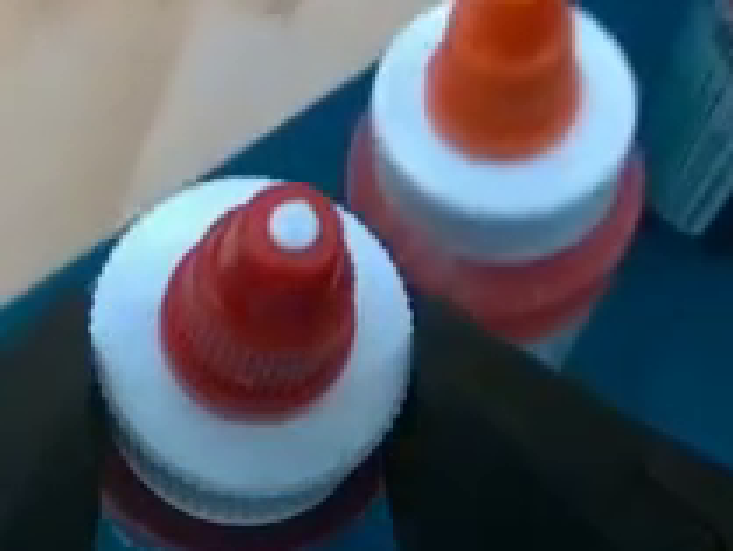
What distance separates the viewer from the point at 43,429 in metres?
0.07

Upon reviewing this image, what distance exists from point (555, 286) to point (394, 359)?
0.130 feet

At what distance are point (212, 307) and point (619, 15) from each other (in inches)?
4.03

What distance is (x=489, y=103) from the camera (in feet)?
0.36

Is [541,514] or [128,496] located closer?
[541,514]

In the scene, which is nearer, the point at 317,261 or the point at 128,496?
the point at 317,261

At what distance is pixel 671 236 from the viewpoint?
8.59 inches

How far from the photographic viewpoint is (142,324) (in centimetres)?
9.1

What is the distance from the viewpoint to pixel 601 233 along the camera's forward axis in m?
0.13

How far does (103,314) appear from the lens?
3.64 inches

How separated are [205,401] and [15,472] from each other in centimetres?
2.3

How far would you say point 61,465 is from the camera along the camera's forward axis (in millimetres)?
77

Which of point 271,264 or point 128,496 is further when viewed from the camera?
point 128,496

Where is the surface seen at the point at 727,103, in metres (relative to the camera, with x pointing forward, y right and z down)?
(0.171, 0.050, -0.025)

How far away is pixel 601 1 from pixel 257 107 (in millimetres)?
84

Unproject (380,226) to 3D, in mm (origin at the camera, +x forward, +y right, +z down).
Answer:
(127, 1, -5)

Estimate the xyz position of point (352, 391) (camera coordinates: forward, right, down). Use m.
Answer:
(0.094, -0.002, 0.009)

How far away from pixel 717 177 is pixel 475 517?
119 mm

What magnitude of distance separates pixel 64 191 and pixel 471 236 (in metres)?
0.13

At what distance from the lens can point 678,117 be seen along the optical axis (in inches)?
7.33

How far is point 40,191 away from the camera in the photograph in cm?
22.4
